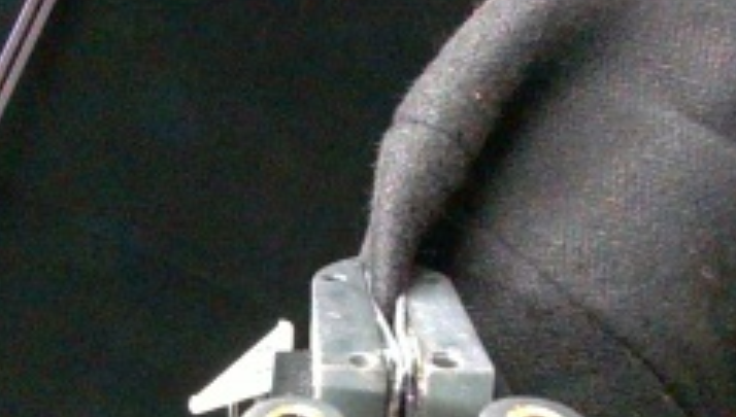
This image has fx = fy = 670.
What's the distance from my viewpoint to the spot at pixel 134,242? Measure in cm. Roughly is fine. About 122 centimetres.
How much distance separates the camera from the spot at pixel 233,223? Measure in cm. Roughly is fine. Roughly 131 centimetres from the viewpoint.
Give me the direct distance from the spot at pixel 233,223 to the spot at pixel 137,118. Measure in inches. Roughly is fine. I'd say 11 inches.
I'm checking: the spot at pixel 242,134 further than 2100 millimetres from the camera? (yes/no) no
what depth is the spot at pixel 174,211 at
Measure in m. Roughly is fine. 1.25 metres from the camera.
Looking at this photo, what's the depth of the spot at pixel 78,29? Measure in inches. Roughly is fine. Roughly 44 inches from the viewpoint.
